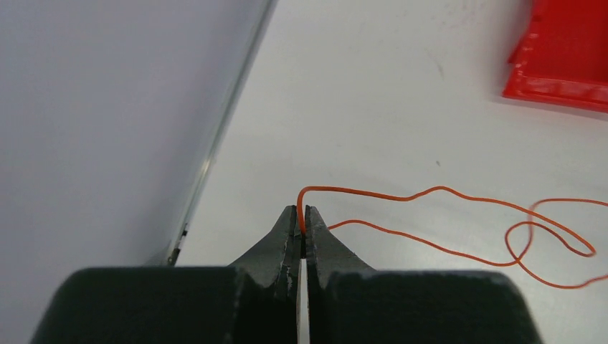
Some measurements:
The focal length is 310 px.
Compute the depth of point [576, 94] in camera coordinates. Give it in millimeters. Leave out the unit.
304
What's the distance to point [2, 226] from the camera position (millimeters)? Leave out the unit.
323
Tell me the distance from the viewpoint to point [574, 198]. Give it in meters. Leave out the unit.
0.318
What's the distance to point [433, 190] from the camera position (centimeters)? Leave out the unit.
36.4
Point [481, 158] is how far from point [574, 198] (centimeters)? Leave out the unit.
9.6
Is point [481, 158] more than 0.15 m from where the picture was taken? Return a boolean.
True
